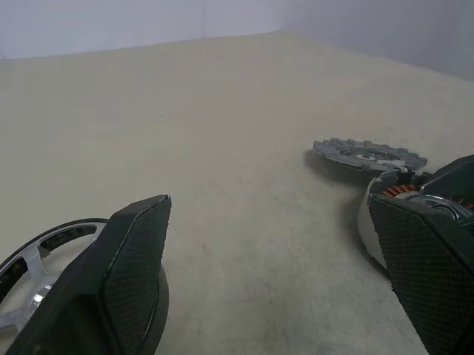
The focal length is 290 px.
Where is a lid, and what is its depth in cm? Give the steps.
Position in the image: (361, 155)
Edge pixels: (315, 151), (426, 160)
Apparent size = √((426 - 315)² + (160 - 151)²) = 111 px
Real size ≈ 8.2 cm
Distance = focal length · real size / apparent size = 290 · 8.2 / 111 = 21.4 cm
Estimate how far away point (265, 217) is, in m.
0.20
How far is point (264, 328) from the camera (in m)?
0.14
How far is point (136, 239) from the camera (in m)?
0.07
